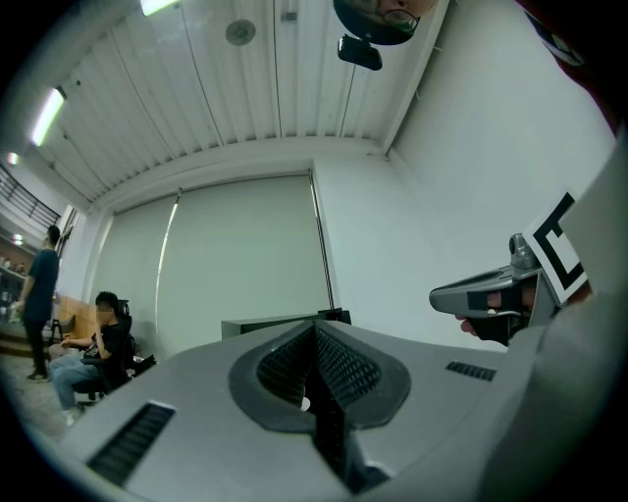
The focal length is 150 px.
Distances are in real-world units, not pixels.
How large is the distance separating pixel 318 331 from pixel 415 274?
1593 millimetres

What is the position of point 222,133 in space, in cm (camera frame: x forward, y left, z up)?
(139.1, 116.2, 148.4)

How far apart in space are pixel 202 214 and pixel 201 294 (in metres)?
0.99

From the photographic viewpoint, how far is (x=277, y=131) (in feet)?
5.17

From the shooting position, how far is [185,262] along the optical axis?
4.281 feet

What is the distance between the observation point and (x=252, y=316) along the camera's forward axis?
3.930ft

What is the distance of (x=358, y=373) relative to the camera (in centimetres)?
6.3

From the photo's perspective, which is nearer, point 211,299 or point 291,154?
point 211,299

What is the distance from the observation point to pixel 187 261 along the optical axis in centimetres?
131.2

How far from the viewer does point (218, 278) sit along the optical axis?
1.29m

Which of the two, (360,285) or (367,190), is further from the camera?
(367,190)

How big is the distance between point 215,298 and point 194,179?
1618 mm

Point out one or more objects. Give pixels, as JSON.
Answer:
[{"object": "dark box", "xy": [280, 323]}]

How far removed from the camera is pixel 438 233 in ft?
4.57

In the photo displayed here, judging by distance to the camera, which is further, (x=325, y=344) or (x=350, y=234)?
(x=350, y=234)

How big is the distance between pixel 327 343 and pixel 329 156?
2298 mm

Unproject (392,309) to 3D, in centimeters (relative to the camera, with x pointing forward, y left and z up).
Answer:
(114.7, -68.3, -50.9)

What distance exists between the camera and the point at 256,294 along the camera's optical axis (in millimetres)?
1279
